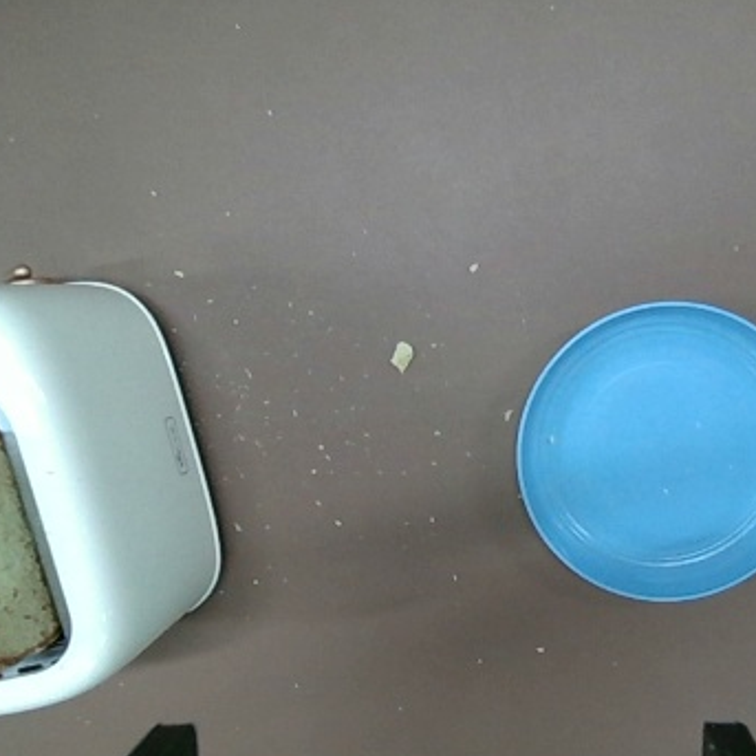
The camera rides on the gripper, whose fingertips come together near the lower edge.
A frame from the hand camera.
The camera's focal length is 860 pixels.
Query: Estimate the vertical offset, in the gripper frame, from the end-effector axis to the white toaster. Answer in cm. Roughly is fine. Spell it out.
Result: Up by seven centimetres.
Query: What distance along the pointing axis separates the jaws from the white toaster? Answer in cm. Roughly is fine. Spell it out.
Result: Twenty-eight centimetres.
Query: Relative to my fingertips, how far to the side is the blue plate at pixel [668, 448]? Answer in cm. Roughly is fine. Spell it out.
Result: Right by twelve centimetres.
Query: Is the gripper going to be short of the blue plate even after moving 30 centimetres in the direction it points? True or false?
Result: True.
Query: Tell me which way, left or right, the TCP should go for the white toaster.
Result: Left.
